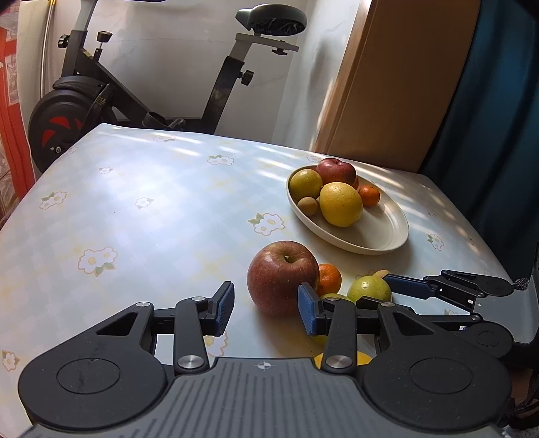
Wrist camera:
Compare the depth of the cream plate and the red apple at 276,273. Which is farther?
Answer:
the cream plate
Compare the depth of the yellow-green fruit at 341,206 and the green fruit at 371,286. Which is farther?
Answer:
the yellow-green fruit
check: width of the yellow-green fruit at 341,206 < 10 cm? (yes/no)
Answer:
yes
